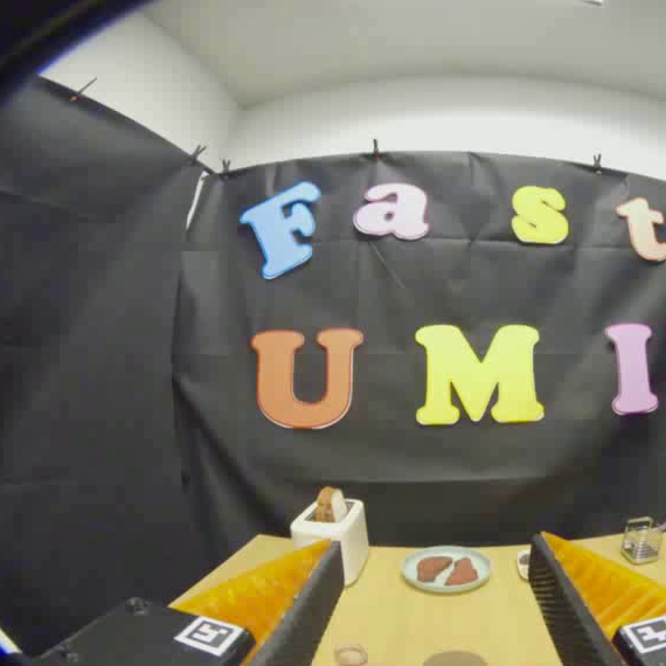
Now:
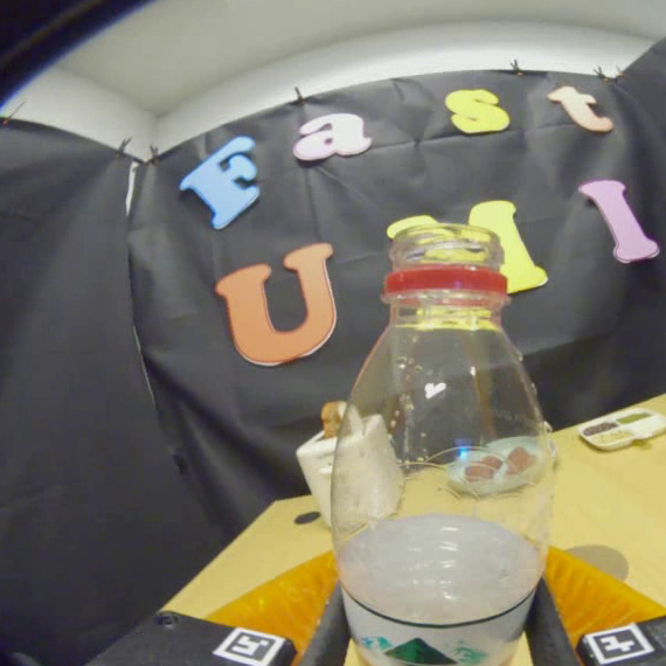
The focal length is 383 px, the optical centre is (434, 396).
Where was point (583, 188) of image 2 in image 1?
[610, 329]
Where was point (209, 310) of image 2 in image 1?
[242, 357]
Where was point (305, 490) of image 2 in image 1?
[287, 539]
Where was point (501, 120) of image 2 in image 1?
[560, 232]
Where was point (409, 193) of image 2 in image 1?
[447, 297]
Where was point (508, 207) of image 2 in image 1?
[533, 335]
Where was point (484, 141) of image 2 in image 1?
[535, 254]
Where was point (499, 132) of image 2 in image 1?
[553, 246]
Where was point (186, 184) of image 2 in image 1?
[247, 218]
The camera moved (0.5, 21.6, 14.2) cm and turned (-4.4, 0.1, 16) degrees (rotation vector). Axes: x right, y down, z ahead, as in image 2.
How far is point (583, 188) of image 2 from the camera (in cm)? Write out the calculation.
Match in image 1: (610, 329)
Lens distortion: too large to triangulate
Depth ≈ 85.9 cm
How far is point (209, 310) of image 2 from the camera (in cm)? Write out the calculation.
Match in image 1: (242, 357)
Lens distortion: too large to triangulate
Depth ≈ 84.7 cm
